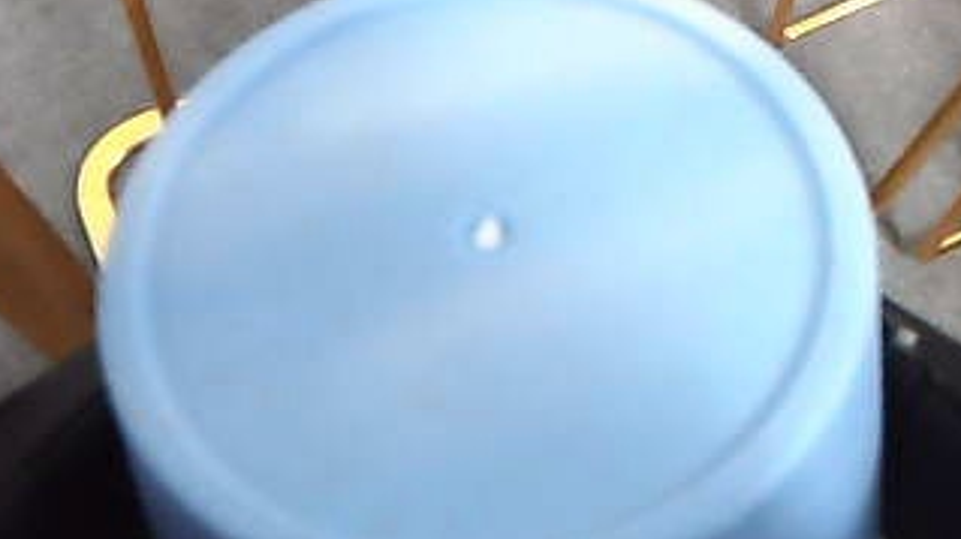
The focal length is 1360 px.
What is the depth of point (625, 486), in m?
0.084
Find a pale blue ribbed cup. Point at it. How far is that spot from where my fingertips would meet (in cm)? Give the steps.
Where the fingertips would meet: pixel (515, 350), depth: about 13.3 cm
Pale blue ribbed cup: pixel (489, 350), depth: about 9.0 cm
Ahead = object depth - fingertip depth = 9.0 - 13.3 = -4.3 cm
Right of the fingertips: about -0.2 cm
Down from the fingertips: about -0.9 cm
Straight-line distance = sqrt(ahead^2 + right^2 + down^2) = sqrt((-4.3)^2 + (-0.2)^2 + (-0.9)^2) = 4.4 cm
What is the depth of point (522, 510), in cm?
8.3
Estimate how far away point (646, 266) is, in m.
0.093
